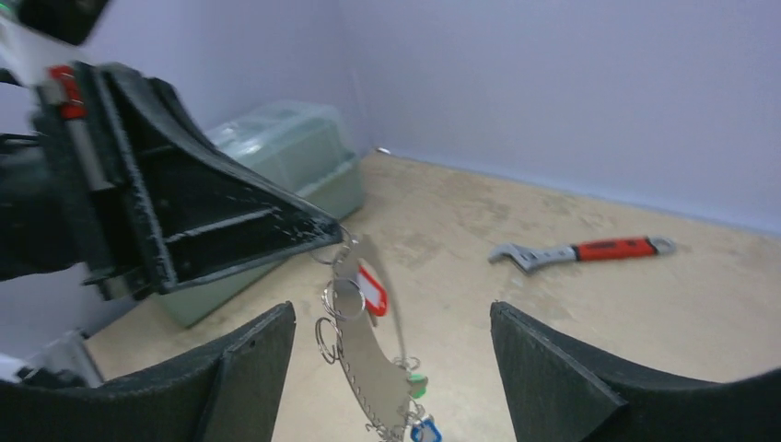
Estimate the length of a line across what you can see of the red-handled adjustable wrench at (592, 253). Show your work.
True size ≈ 25.6 cm
Opposite edges: (488, 259), (674, 250)
Apparent size = sqrt((674 - 488)^2 + (259 - 250)^2) = 186 px
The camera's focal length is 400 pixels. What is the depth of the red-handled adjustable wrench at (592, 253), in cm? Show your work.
Distance = focal length * true size / apparent size = 400 * 25.6 / 186 = 55.1 cm
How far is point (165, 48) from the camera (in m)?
0.665
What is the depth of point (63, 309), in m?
0.658
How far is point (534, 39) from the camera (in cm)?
64.2
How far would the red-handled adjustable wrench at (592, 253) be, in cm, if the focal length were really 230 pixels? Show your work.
Distance = focal length * true size / apparent size = 230 * 25.6 / 186 = 31.7 cm
